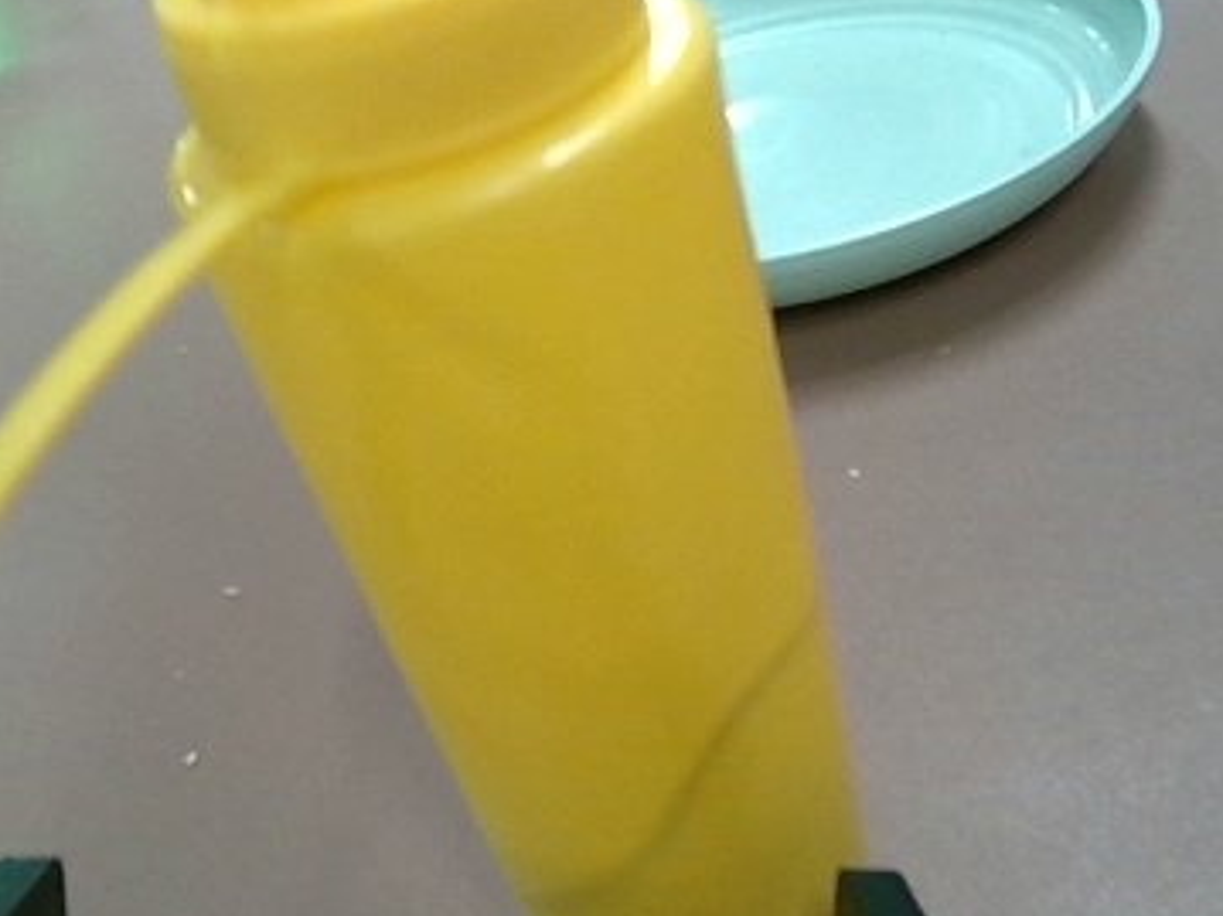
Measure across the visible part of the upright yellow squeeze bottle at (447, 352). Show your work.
True size ≈ 4.1 cm
Edge pixels: (283, 427), (746, 218)
Apparent size = sqrt((746 - 283)^2 + (427 - 218)^2) = 508 px
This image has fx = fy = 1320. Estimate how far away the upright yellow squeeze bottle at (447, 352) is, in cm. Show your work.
Distance = focal length * true size / apparent size = 1320 * 4.1 / 508 = 10.7 cm
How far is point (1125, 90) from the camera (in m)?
0.302
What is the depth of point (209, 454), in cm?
33.3
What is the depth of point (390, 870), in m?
0.216
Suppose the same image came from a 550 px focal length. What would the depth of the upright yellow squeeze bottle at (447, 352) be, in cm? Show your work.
Distance = focal length * true size / apparent size = 550 * 4.1 / 508 = 4.4 cm
